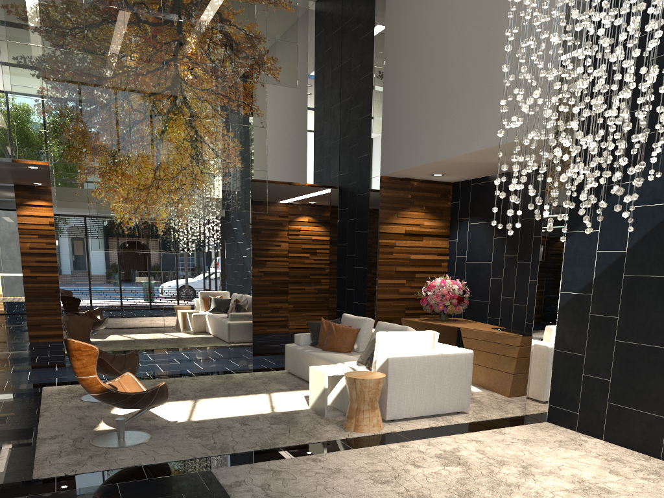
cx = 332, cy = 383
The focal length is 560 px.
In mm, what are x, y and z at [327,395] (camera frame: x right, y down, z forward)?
(-49, 126, 5619)

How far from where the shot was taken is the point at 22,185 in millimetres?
9876

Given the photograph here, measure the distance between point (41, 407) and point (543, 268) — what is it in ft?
17.4

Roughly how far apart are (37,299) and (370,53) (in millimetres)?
7178

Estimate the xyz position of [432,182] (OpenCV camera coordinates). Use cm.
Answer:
(154, -306, 853)

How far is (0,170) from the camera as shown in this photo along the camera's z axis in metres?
8.29

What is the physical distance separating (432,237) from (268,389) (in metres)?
3.82

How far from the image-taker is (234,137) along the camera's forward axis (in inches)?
299

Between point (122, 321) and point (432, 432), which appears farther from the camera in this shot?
point (122, 321)

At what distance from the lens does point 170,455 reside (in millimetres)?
4469

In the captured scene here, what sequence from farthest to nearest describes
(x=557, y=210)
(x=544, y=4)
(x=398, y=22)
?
(x=398, y=22)
(x=557, y=210)
(x=544, y=4)

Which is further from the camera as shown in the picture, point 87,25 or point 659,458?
point 87,25

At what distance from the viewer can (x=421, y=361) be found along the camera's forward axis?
5504 millimetres

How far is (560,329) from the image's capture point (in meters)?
5.41

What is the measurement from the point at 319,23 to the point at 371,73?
143 cm

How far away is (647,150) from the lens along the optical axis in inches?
177

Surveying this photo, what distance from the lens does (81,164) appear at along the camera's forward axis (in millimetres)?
6871

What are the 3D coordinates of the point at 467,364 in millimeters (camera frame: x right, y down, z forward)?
(1400, -198, 5763)

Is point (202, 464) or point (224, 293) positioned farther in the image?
point (224, 293)

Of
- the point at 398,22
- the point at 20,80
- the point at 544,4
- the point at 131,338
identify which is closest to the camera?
the point at 544,4

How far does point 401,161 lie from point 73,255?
15.5ft

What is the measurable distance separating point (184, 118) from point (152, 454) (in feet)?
16.1

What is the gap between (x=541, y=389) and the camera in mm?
5685
